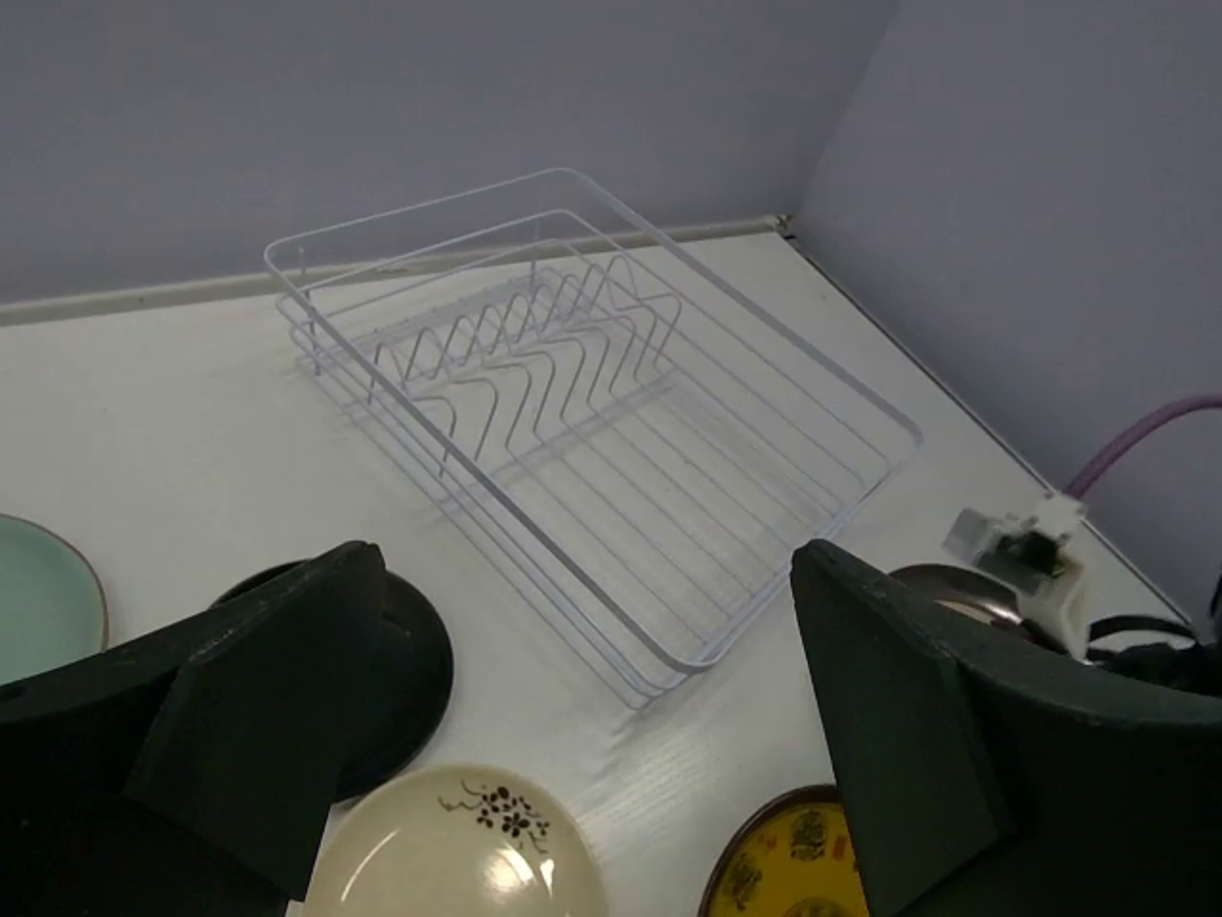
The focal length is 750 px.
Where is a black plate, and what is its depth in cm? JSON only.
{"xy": [405, 705], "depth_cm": 43.2}
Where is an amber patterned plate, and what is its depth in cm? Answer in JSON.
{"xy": [787, 864], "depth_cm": 38.9}
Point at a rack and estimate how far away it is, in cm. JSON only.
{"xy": [625, 430], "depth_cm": 64.1}
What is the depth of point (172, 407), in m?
0.529
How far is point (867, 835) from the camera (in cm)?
10.7
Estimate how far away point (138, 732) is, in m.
0.073
